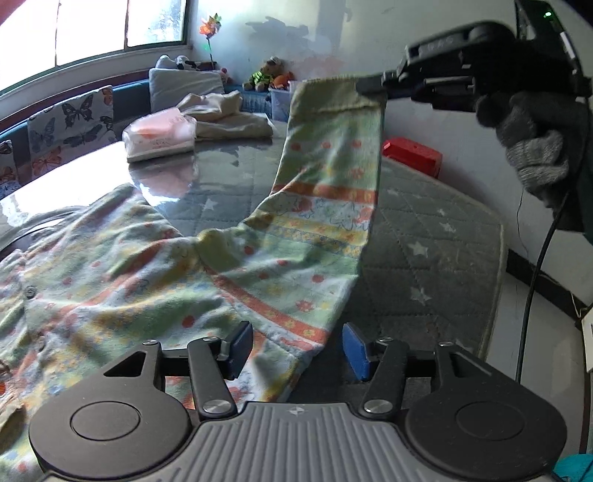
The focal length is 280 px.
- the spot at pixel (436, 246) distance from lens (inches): 11.1
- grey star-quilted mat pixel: (419, 237)
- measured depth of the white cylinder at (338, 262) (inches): not in the image
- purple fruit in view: nope
